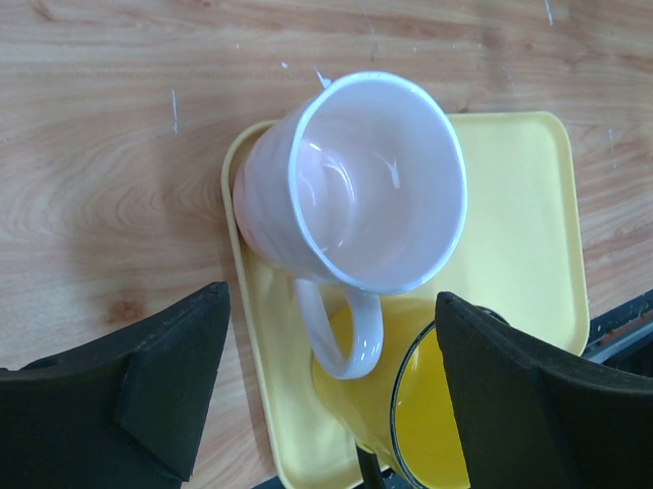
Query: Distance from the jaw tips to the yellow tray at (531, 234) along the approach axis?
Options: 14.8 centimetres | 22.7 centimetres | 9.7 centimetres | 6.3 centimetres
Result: 14.8 centimetres
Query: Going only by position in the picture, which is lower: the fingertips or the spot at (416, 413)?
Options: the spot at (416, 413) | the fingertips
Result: the spot at (416, 413)
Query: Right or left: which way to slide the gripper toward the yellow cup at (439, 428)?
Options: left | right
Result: right
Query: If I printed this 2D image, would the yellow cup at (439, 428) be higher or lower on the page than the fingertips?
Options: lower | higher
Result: lower
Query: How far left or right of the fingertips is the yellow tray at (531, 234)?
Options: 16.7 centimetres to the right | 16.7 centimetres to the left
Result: 16.7 centimetres to the right
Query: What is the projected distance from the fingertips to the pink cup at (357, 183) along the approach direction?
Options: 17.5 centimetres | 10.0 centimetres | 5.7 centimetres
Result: 10.0 centimetres
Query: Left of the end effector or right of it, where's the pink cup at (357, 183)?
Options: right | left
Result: right
